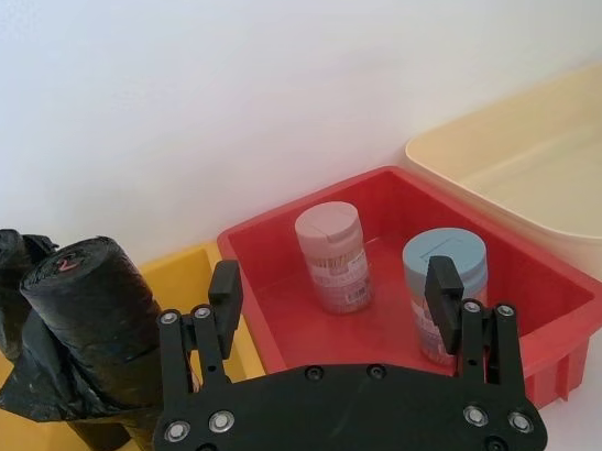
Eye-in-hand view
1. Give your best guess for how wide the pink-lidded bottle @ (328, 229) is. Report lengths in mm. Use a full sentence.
The width of the pink-lidded bottle @ (328, 229) is 45 mm.
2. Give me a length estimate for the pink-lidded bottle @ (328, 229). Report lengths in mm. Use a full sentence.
At its longest, the pink-lidded bottle @ (328, 229) measures roughly 93 mm.
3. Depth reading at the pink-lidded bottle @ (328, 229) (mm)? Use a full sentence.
The distance from the camera to the pink-lidded bottle @ (328, 229) is 332 mm.
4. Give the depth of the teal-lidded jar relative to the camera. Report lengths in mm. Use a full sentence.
The photo places the teal-lidded jar at a depth of 274 mm.
